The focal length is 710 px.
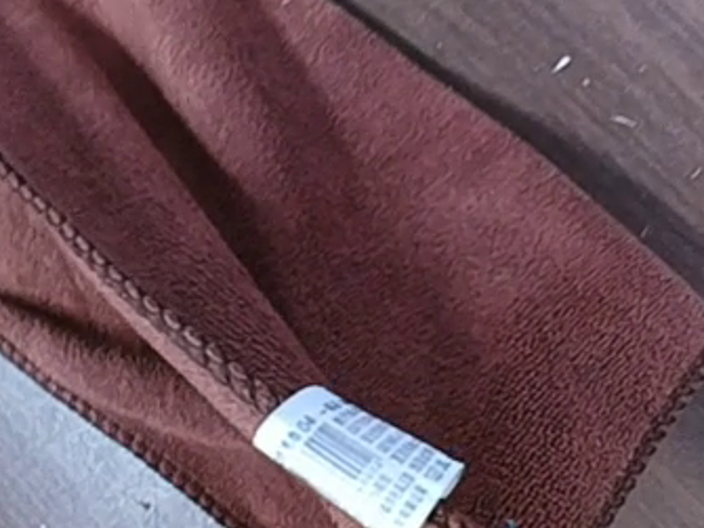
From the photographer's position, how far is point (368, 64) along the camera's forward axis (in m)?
0.19

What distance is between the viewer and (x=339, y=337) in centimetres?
18.9

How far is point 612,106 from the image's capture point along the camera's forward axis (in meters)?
0.18

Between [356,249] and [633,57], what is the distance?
0.10m

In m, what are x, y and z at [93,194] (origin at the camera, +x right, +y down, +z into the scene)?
(-0.069, -0.017, 0.181)

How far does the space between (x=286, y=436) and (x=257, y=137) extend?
0.365 ft

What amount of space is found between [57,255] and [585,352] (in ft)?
0.50

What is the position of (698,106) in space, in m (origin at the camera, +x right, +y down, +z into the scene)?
(0.098, -0.044, 0.182)

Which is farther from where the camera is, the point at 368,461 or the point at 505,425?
the point at 505,425

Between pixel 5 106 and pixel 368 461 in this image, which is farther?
pixel 5 106

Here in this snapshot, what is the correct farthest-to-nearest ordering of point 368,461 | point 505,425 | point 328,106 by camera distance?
1. point 328,106
2. point 505,425
3. point 368,461

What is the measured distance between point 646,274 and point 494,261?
0.135ft

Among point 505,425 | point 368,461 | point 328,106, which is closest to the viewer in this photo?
point 368,461

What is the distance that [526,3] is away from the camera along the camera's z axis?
18.9cm

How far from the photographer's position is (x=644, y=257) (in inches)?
7.09

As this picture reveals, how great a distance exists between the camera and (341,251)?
0.19 meters

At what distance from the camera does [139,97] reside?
0.650 feet

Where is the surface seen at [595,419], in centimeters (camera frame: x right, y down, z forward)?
(6.1, 4.1, 17.2)

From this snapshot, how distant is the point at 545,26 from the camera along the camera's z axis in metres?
0.19

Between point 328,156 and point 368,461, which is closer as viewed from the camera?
point 368,461

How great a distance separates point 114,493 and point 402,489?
14.2 centimetres

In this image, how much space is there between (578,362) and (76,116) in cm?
15.5

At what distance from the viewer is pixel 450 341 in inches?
7.28
